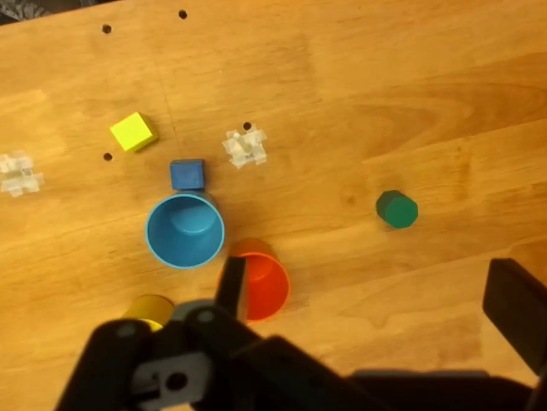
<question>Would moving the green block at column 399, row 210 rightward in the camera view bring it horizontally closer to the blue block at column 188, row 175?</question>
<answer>no</answer>
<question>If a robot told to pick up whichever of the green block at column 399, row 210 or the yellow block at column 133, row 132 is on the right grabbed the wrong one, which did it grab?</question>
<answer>the yellow block</answer>
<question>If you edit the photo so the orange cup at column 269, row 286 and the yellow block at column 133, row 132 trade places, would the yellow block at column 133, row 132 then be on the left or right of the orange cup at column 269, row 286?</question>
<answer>right</answer>
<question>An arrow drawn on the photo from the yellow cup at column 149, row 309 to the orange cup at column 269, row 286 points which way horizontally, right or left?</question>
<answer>right</answer>
